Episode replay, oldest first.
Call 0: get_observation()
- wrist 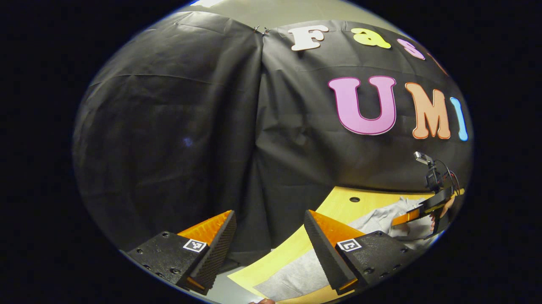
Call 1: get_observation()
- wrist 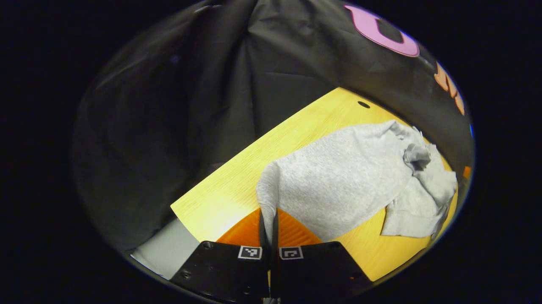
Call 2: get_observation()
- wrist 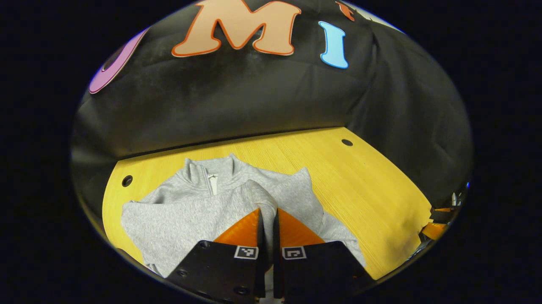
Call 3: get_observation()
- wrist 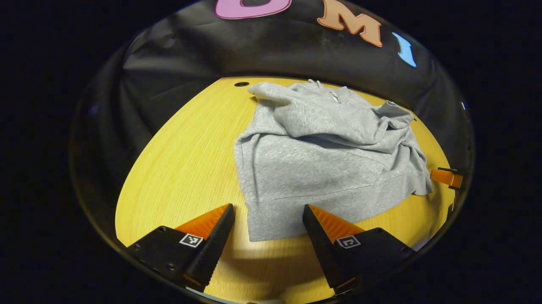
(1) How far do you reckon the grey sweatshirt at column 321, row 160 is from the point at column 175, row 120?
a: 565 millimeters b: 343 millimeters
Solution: b
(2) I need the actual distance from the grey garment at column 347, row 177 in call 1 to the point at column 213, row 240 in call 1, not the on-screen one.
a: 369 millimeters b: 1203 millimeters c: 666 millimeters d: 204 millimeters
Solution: d
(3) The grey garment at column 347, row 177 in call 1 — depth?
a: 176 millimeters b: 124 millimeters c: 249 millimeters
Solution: a
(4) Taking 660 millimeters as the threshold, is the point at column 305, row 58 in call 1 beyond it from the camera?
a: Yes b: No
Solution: b
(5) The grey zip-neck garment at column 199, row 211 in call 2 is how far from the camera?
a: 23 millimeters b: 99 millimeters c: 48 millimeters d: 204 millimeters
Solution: d
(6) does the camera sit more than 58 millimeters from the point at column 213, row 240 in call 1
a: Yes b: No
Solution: a
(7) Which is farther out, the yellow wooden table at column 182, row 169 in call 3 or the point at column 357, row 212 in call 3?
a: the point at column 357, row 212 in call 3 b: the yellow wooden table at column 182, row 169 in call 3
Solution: b
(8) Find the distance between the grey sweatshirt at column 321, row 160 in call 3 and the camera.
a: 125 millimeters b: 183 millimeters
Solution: b
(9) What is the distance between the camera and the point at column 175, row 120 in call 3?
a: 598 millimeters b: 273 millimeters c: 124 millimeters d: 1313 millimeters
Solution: b
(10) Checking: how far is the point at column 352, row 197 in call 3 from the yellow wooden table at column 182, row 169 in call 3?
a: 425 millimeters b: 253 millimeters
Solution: b
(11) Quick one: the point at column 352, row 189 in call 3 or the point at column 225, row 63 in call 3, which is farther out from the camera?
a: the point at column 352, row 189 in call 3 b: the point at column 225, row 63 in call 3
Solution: b
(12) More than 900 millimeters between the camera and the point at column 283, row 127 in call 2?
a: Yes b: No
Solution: b
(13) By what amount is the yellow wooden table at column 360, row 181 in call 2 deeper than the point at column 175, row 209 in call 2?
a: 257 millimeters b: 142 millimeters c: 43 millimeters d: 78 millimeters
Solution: b
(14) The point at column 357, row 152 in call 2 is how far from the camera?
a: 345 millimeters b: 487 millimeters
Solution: b
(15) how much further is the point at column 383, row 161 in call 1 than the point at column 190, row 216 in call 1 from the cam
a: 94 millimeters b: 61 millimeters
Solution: b
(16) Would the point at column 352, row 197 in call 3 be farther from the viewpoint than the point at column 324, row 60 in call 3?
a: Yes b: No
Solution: b
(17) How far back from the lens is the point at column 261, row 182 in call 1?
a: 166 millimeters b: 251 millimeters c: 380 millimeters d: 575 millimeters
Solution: a
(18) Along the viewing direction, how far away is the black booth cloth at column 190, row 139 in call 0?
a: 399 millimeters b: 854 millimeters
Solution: a
